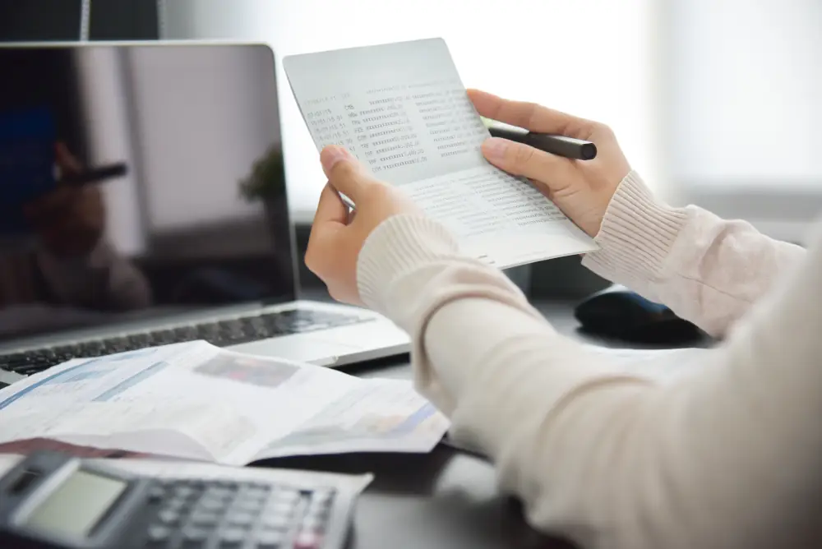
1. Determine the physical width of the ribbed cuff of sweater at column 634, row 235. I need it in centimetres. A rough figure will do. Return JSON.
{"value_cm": 6}
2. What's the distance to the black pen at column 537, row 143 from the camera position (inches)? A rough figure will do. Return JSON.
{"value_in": 34}
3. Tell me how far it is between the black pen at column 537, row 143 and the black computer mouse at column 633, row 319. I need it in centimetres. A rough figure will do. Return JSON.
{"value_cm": 16}
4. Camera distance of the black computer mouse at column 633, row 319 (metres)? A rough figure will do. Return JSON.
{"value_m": 0.95}
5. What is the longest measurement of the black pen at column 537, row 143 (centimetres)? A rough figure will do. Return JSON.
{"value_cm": 16}
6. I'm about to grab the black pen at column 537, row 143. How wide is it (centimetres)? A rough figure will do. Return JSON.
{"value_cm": 1}
